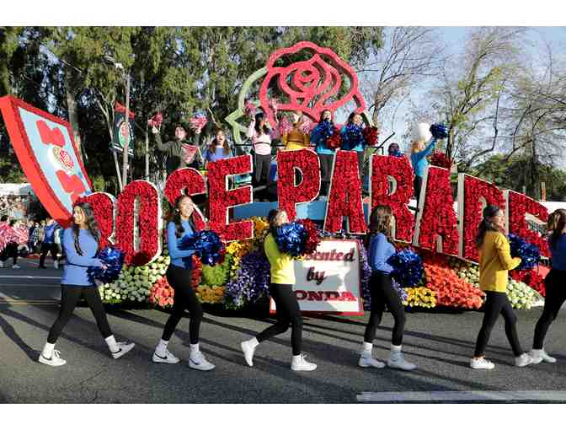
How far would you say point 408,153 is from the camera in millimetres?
24562

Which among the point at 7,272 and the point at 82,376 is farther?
the point at 7,272

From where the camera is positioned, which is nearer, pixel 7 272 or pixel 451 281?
pixel 451 281

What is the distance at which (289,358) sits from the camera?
5180mm

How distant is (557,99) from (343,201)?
23760mm

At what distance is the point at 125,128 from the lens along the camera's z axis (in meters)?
21.8

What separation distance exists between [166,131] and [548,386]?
24270 mm

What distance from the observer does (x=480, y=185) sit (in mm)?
7691

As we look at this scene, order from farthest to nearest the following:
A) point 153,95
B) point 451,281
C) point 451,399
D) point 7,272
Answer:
point 153,95, point 7,272, point 451,281, point 451,399

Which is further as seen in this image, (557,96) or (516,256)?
(557,96)

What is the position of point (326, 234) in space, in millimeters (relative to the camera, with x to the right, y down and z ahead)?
(690, 315, 7672)

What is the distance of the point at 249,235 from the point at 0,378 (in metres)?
3.95

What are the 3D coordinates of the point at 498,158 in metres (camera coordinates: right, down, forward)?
(13.32, -3.52, 29.84)

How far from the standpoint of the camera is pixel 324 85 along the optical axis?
10578mm

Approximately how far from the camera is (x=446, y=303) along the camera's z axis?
7.38 meters

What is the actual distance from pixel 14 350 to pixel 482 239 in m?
5.26

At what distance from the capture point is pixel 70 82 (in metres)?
24.8

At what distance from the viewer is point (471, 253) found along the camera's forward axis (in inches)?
297

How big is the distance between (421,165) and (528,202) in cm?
176

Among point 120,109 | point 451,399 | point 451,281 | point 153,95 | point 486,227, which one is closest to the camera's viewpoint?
point 451,399

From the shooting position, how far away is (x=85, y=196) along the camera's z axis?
7965mm

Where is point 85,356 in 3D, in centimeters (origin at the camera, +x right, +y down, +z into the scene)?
(-215, 153, 524)

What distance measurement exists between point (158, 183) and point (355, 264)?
67.3 ft
